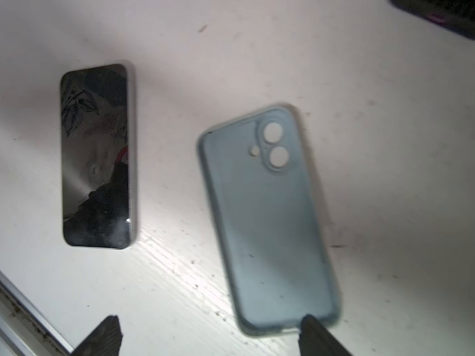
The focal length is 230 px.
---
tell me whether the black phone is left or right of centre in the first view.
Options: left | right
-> left
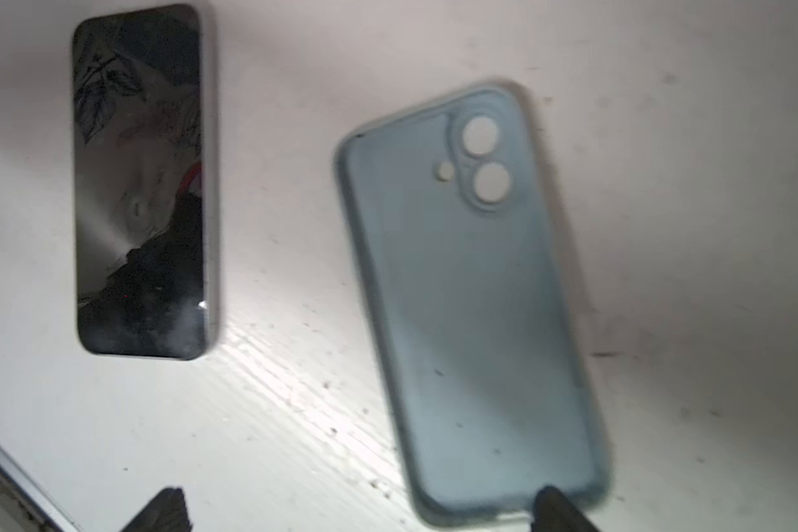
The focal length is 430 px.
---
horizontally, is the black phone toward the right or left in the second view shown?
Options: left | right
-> left
